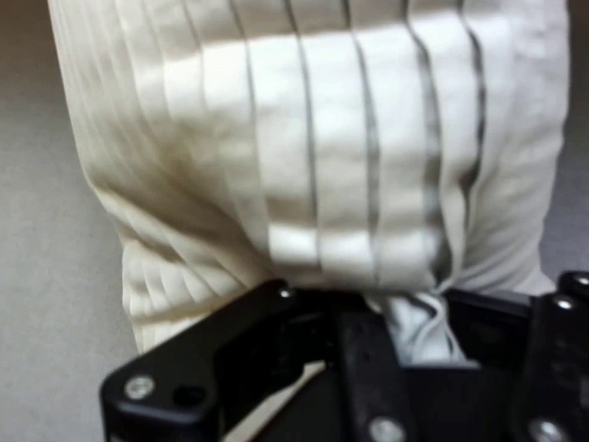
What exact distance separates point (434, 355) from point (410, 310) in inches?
0.54

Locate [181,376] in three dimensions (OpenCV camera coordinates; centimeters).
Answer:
(-2.2, 3.1, 8.8)

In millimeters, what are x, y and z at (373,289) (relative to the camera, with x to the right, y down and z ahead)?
(21, 18, 121)

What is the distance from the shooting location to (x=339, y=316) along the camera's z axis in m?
0.108

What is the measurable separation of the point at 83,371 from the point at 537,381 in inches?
14.51

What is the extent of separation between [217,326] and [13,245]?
0.359 meters

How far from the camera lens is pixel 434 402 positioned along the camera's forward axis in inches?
3.44

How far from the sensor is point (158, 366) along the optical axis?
90mm

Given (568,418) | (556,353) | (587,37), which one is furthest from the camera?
(587,37)

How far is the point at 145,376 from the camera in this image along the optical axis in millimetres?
86

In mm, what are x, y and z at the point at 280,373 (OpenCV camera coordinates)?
(-4, 41, 122)

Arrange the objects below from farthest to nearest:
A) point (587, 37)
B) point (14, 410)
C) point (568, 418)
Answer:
point (14, 410) → point (587, 37) → point (568, 418)

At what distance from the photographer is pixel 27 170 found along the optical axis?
1.244 feet

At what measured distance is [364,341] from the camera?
0.095m

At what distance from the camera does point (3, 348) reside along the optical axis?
0.379 meters

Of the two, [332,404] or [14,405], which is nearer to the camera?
[332,404]

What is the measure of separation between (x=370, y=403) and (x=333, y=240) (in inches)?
1.99

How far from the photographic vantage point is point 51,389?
368 millimetres

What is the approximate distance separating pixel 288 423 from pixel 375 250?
0.052m

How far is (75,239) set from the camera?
367mm

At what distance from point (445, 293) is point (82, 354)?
0.336 metres

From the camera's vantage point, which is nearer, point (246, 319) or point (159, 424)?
point (159, 424)

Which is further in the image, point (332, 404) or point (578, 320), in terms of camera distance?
point (578, 320)
